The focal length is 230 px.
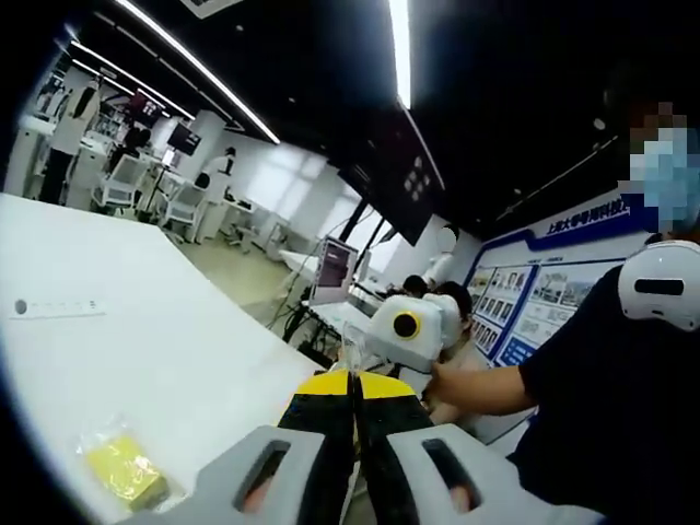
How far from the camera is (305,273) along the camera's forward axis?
1990 mm

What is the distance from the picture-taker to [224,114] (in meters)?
4.382

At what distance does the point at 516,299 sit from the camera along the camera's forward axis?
1987 millimetres

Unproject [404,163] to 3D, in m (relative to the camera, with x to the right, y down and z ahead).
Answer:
(0.177, -0.349, 0.754)

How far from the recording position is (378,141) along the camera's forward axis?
0.634 meters

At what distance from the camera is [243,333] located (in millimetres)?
566

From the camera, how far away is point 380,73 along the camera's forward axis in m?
1.902

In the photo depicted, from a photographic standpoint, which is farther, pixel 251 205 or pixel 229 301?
pixel 251 205

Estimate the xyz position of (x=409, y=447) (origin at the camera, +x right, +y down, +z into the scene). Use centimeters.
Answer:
(1.5, 4.9, 4.6)

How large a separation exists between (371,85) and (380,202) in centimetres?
234.8

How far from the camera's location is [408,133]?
69.8 cm

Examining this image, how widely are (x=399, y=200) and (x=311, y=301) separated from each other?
1.585 feet

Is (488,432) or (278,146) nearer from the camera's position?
(488,432)

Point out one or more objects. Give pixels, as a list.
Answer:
- white table (154, 350)
- bag (121, 471)

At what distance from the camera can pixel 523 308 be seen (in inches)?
69.73

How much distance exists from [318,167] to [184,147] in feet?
9.795

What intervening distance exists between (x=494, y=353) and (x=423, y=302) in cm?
229.4

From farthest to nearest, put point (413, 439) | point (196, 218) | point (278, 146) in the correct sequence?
point (278, 146), point (196, 218), point (413, 439)
